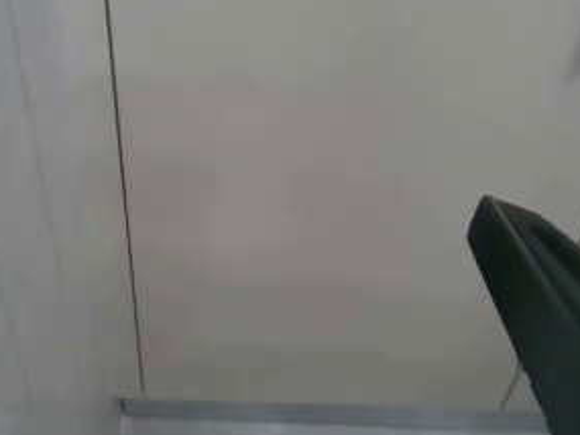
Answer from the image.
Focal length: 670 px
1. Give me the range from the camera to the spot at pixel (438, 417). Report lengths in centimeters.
~84.2 centimeters.
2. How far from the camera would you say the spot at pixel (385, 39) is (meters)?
~0.485 meters.
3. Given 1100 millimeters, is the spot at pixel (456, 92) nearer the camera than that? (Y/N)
Y.
